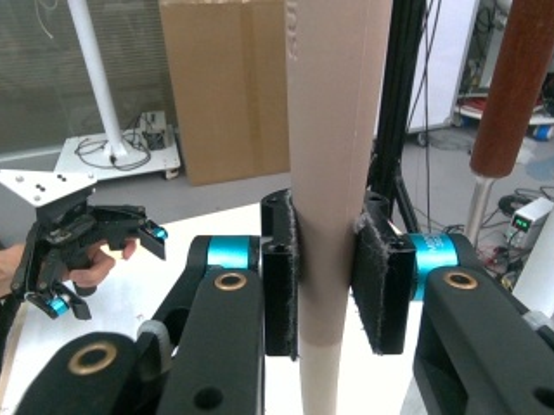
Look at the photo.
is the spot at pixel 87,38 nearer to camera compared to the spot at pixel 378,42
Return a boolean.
false
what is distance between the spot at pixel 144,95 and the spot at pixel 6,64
about 75 cm
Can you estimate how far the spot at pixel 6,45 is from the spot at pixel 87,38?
about 63 cm
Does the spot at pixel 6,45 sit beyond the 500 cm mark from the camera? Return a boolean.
false
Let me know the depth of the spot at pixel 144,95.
about 244 cm
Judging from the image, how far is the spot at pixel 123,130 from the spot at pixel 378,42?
about 259 cm
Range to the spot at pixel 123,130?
about 242 cm
